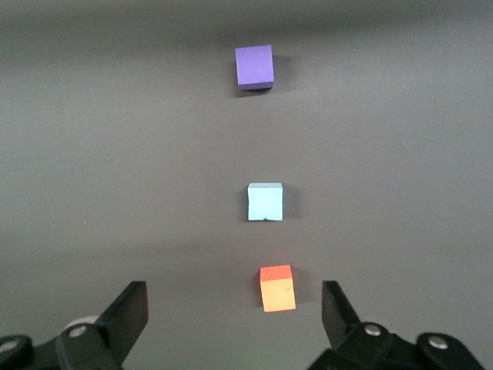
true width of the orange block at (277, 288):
6.1 centimetres
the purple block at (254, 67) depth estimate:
50.2 centimetres
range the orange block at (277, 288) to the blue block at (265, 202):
16.3 centimetres
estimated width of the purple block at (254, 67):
6.1 centimetres
